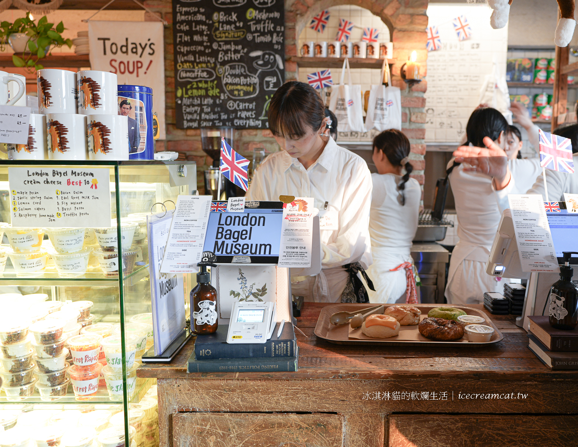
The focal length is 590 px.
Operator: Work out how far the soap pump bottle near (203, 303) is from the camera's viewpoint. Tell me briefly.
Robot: Close to 4.2 ft.
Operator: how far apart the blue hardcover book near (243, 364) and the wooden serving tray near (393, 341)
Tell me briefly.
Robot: I get 1.1 ft.
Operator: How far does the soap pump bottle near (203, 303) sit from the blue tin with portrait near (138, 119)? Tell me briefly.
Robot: 1.5 ft
